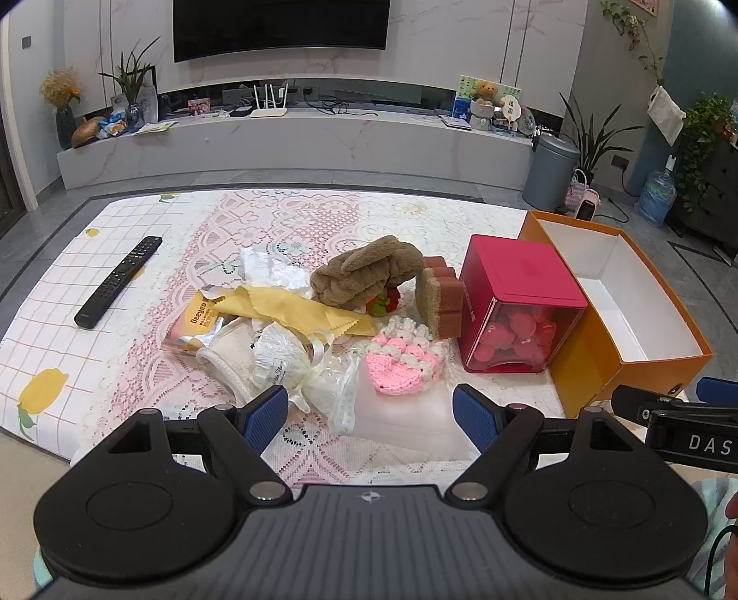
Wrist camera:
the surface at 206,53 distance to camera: 1.3 m
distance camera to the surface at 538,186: 1.6 m
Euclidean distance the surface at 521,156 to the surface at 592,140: 0.5 m
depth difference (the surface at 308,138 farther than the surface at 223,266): 1.1 m
